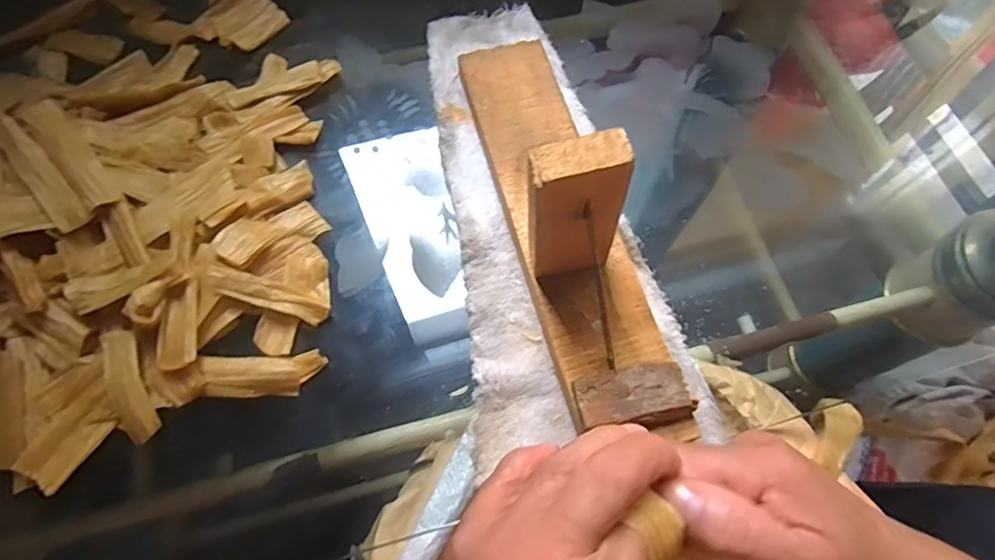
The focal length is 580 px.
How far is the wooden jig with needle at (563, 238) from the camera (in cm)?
31.1
